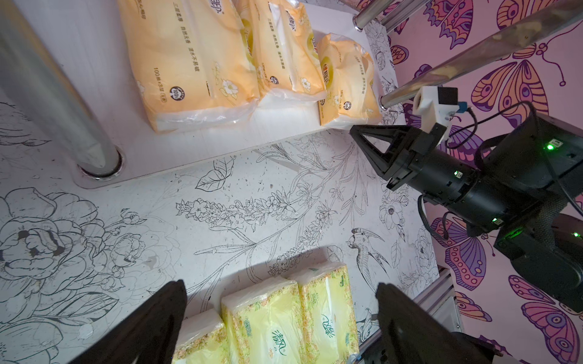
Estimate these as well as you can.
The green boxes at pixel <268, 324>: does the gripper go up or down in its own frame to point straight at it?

down

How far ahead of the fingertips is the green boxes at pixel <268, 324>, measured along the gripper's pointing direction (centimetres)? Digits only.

8.4

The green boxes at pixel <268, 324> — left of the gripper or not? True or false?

True

